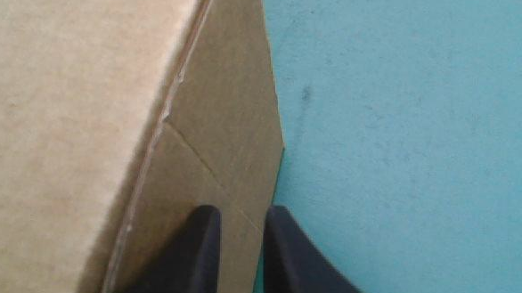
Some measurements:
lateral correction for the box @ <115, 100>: 1.0 inches to the left
